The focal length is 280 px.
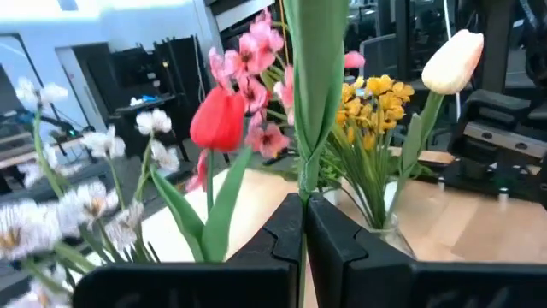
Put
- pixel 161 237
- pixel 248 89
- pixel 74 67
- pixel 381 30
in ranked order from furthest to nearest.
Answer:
pixel 74 67
pixel 381 30
pixel 161 237
pixel 248 89

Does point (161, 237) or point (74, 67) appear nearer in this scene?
point (161, 237)

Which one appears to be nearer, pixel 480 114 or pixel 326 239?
pixel 326 239

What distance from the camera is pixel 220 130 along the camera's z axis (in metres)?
0.182

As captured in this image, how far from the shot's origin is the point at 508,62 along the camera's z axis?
17.64 inches

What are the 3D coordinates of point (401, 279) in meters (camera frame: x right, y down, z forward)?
(0.018, 0.017, 0.039)

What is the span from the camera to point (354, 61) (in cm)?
19.5

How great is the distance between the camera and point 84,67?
3.428 meters

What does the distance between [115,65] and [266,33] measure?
131.80 inches

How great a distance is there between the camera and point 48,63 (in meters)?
3.317

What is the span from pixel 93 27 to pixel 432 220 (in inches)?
168.40

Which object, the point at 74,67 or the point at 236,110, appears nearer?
the point at 236,110

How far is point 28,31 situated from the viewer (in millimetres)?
3194

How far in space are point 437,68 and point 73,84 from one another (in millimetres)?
4273

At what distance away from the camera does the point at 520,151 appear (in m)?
0.190

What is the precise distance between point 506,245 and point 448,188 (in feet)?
0.604

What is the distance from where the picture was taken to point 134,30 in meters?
3.562

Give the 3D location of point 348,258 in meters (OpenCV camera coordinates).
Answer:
(0.016, 0.022, 0.061)

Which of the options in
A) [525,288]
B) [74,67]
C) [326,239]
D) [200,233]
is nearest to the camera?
[525,288]

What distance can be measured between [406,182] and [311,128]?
2.055 ft

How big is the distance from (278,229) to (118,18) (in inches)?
171.07

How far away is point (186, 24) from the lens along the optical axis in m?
3.721

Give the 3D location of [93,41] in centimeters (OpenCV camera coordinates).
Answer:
(-231.2, -146.2, 346.9)
